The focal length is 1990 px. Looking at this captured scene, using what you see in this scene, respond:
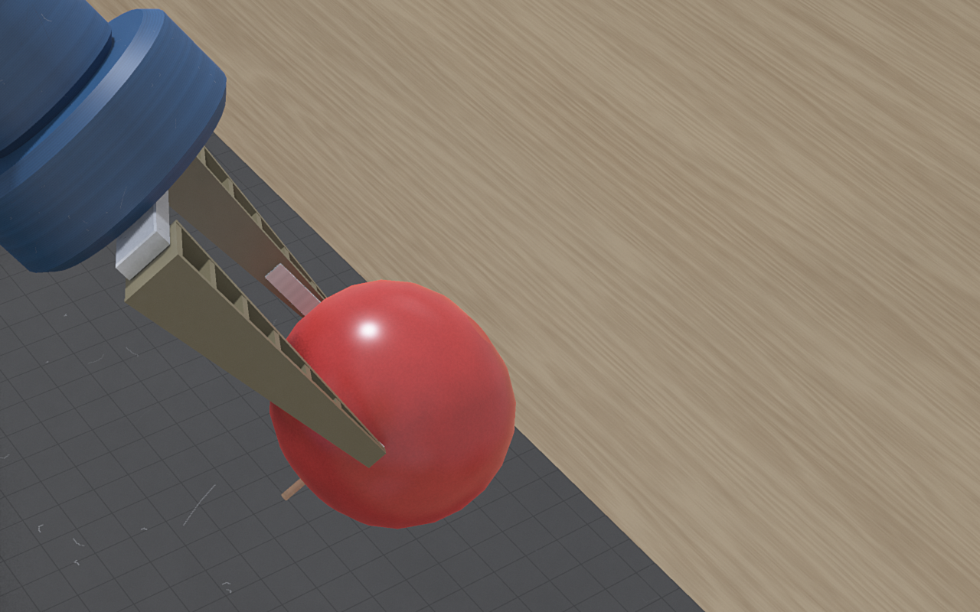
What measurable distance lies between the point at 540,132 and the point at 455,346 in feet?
6.808

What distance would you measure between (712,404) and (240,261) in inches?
65.69

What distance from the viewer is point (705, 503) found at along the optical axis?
213.6 cm

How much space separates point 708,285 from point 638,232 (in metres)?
0.127

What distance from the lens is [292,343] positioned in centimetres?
59.4

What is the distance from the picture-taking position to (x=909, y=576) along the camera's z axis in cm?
207.2

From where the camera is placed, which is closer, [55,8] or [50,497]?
[55,8]

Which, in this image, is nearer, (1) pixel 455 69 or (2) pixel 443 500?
(2) pixel 443 500

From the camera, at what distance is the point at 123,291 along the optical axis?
3.033 ft

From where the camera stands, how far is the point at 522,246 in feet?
8.059

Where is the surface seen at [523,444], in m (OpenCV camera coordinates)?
(0.014, 0.060, 0.862)

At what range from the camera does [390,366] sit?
574mm

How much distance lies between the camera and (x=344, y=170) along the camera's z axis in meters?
2.556

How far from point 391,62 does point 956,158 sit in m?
0.779

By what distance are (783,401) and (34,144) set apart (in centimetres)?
180.4

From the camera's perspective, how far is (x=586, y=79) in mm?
2747

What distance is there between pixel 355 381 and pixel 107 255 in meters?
0.399

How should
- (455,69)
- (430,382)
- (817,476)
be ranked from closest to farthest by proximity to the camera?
1. (430,382)
2. (817,476)
3. (455,69)

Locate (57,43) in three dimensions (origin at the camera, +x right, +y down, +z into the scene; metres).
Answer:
(-0.116, -0.070, 0.530)

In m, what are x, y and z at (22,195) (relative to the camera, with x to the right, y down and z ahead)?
(-0.124, -0.029, 0.529)

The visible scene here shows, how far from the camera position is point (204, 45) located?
108.60 inches

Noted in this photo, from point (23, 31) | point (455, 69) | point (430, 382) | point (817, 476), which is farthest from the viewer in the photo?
point (455, 69)

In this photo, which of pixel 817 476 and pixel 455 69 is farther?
pixel 455 69
